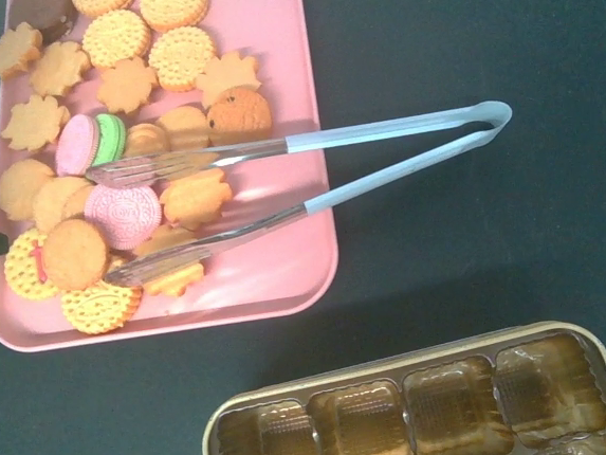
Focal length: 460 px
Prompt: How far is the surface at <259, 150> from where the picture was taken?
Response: 27.0 centimetres from the camera.

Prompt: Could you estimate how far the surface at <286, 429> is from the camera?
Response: Looks like 22.3 centimetres.

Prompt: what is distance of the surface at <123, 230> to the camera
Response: It's 28.3 centimetres away.

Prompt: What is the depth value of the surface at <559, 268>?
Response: Somewhere near 24.8 centimetres.

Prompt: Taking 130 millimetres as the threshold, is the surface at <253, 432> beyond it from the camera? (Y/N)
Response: Y

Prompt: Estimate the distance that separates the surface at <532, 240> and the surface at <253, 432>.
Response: About 18.3 centimetres apart.

